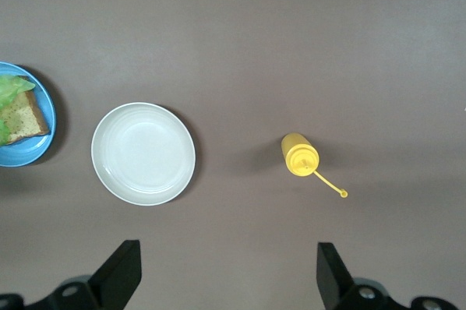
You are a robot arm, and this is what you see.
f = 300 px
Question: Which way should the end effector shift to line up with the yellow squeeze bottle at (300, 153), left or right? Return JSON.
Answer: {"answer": "right"}

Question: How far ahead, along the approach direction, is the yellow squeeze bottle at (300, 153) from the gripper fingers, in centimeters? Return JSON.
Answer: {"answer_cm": 26.7}

